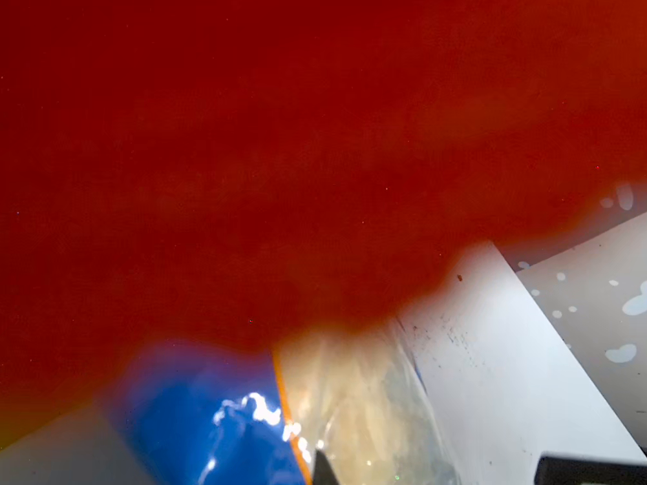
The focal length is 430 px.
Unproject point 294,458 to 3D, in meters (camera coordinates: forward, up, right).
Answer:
(0.084, -0.038, -0.006)

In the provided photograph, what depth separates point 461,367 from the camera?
1.022 ft

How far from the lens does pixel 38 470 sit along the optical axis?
0.407 feet

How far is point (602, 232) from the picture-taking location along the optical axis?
474 millimetres

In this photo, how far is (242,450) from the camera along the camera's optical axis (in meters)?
0.081

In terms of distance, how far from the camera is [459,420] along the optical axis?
286 millimetres

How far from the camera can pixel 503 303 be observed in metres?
0.402

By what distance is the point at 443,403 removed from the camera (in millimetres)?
281

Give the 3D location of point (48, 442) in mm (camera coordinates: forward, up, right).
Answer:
(129, -59, -87)

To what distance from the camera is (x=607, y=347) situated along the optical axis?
0.512 meters

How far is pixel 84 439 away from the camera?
136 mm

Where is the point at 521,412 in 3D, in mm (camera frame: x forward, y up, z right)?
(340, -111, 135)
